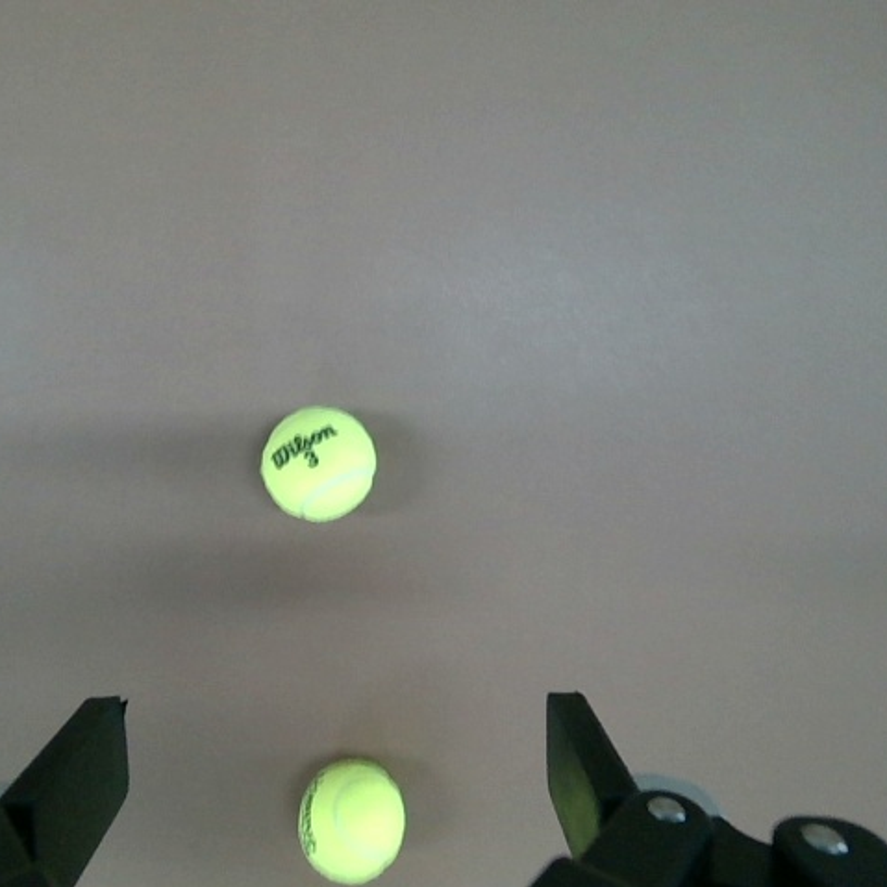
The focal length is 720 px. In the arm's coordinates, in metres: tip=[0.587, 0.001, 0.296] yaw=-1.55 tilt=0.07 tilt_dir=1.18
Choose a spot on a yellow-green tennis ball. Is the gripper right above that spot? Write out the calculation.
Yellow-green tennis ball: at (352, 806)
Spot straight below the gripper: (392, 498)
Gap right in the picture: about -0.024 m
Gap up in the picture: about -0.183 m
Picture right, in the arm's axes = (cos(yaw), sin(yaw)) = (cos(-1.55), sin(-1.55)) = (0.021, -1.000)
Picture up, in the arm's axes = (-sin(yaw), cos(yaw)) = (1.000, 0.021)
Move = gap right * picture right + gap up * picture up = -0.024 * (0.021, -1.000) + (-0.183) * (1.000, 0.021) = (-0.184, 0.020) m
Goal = tip + move = (0.587, 0.001) + (-0.184, 0.020) = (0.403, 0.021) m
Length of the move = sqrt((-0.184)^2 + 0.020^2) = 0.185 m
Lined up (within 0.02 m)? 0.185 >= 0.02, so no
